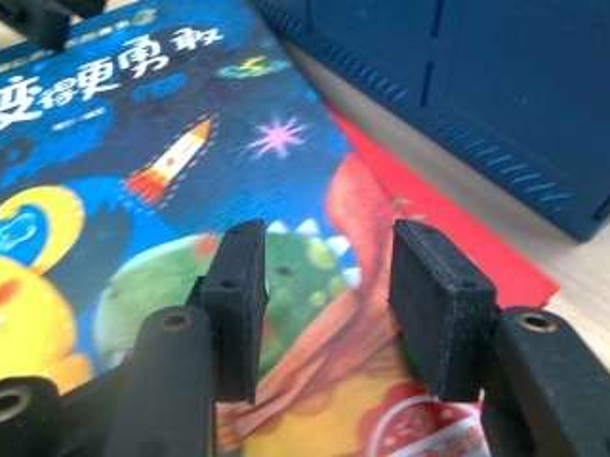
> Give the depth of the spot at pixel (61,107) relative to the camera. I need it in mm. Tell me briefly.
The camera is 184 millimeters from the spot at pixel (61,107).
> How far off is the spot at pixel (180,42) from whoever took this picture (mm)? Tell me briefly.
The spot at pixel (180,42) sits about 201 millimeters away.
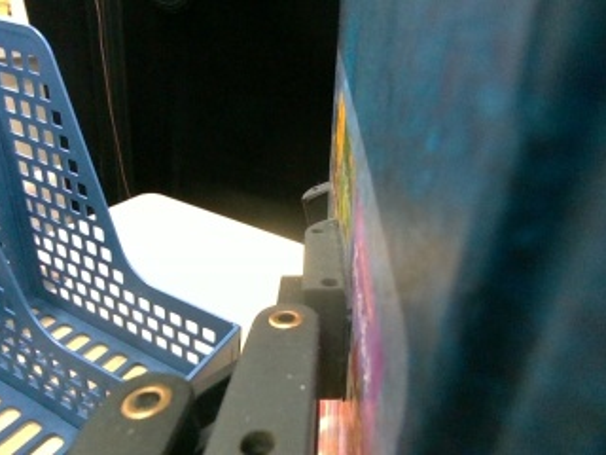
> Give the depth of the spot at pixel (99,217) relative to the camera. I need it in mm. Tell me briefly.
The camera is 341 millimeters from the spot at pixel (99,217).
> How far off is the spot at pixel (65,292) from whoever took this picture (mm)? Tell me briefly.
The spot at pixel (65,292) sits about 419 millimeters away.
